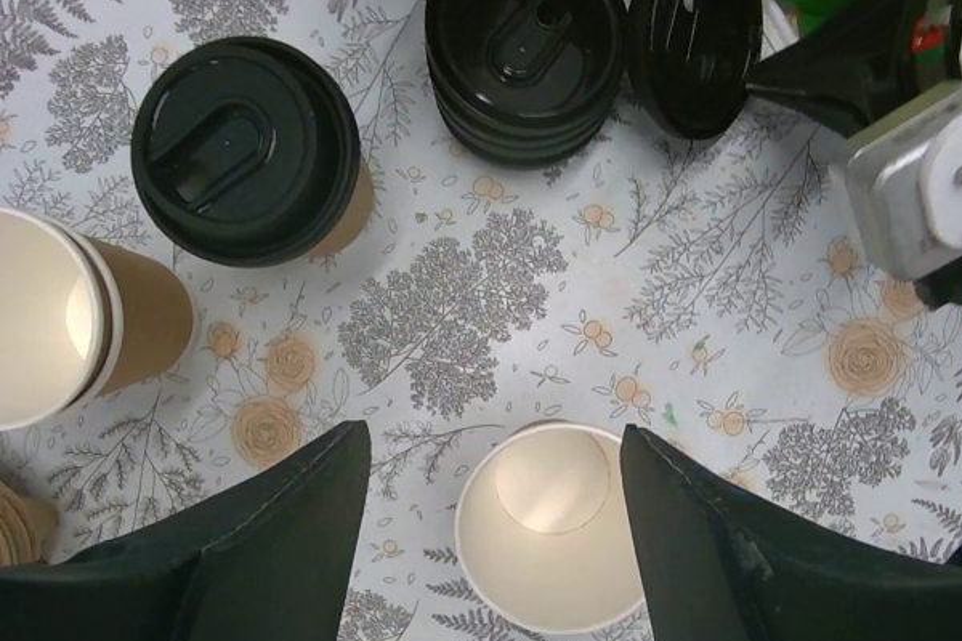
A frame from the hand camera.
**What's the approach distance from the fingertips to the round black lid at (696, 21) (cm)? Answer in JSON.**
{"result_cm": 24.4}

**What forward advance puts the fingertips level with the takeout coffee cup at (98, 318) (cm)? Answer in JSON.**
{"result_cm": 8.3}

**Does the round black lid at (696, 21) lie left or right of the jaws? Answer in JSON.**
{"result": "right"}

**Give the lateral move that would center the gripper on the takeout coffee cup at (98, 318). Use cm. Answer in JSON. Positive means right.**
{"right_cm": -15.3}

